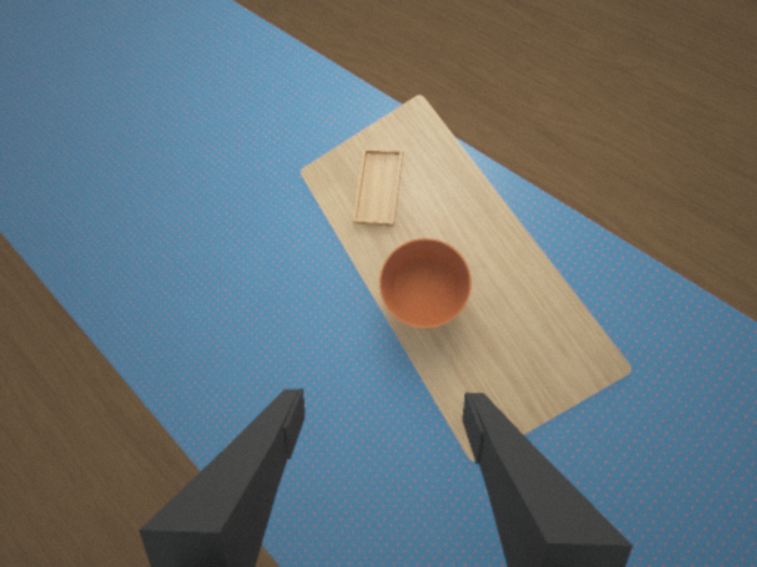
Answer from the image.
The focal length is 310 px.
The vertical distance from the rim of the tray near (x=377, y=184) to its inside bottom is 0.3 inches.
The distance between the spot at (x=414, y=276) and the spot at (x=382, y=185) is 5.6 inches.
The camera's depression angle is 77°.
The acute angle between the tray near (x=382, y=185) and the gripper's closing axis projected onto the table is 83°.
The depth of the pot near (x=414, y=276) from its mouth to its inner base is 2.1 inches.
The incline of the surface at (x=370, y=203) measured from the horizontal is 0°.
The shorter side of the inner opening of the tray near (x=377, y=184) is 2.0 inches.
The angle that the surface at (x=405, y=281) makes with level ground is 1°.
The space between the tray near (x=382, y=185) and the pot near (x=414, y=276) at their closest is 2.2 inches.
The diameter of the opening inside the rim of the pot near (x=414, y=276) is 3.9 inches.
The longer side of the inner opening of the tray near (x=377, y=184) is 4.1 inches.
